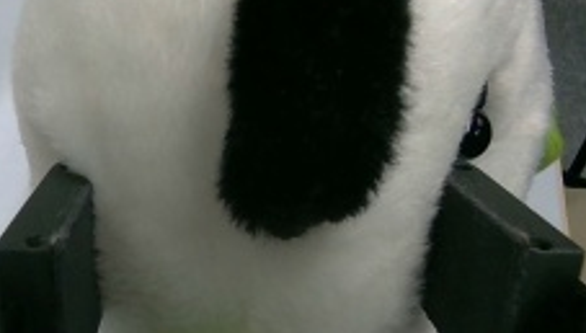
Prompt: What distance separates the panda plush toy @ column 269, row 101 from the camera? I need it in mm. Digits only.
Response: 74

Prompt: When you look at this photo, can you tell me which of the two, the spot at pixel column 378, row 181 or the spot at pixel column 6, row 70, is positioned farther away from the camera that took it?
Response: spot at pixel column 6, row 70

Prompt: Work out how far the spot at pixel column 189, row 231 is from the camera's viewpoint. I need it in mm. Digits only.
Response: 83

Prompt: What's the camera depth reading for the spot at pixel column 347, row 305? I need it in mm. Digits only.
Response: 89

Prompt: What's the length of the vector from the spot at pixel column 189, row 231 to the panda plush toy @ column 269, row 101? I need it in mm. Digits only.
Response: 24

